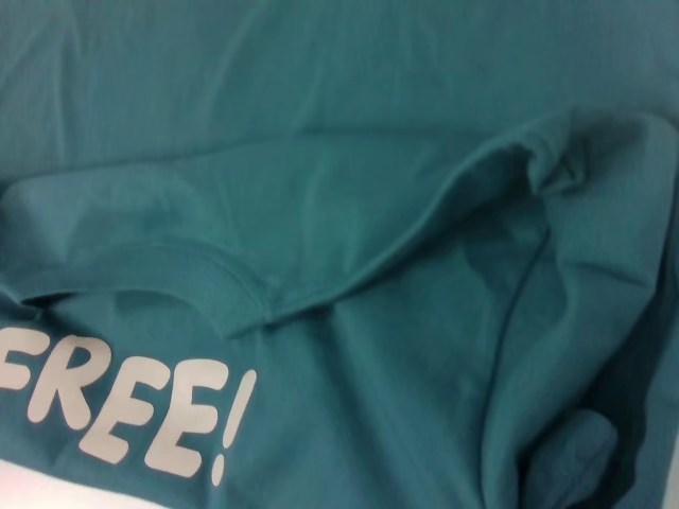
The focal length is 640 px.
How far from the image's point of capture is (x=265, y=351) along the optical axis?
0.972ft

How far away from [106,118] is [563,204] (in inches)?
12.09

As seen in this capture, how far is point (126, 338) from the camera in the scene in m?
0.359

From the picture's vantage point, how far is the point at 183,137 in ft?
1.219

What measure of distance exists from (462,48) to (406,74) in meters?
0.027

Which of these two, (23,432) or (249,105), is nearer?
(249,105)

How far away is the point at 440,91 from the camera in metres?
0.280

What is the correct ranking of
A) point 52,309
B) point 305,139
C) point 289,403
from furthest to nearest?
point 52,309
point 305,139
point 289,403

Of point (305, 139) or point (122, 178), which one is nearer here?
point (305, 139)

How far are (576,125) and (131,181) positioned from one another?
0.833ft

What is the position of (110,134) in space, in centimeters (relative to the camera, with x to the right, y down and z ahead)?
(-15.1, -7.9, 41.5)

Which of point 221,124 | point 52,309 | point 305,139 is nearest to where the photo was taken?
point 305,139

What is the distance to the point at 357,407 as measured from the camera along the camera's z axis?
0.859ft

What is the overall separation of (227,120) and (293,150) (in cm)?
5.7

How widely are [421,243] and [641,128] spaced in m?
0.091

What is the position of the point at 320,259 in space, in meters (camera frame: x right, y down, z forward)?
(-0.011, 0.001, 0.293)

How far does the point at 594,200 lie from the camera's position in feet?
0.765

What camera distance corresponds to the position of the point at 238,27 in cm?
36.5

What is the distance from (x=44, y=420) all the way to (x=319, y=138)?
0.781 feet

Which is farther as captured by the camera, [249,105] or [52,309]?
[52,309]

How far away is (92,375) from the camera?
0.369 m

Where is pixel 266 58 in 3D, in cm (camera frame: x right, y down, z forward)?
(-4.2, -10.6, 34.5)

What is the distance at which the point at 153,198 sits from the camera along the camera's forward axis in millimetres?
367
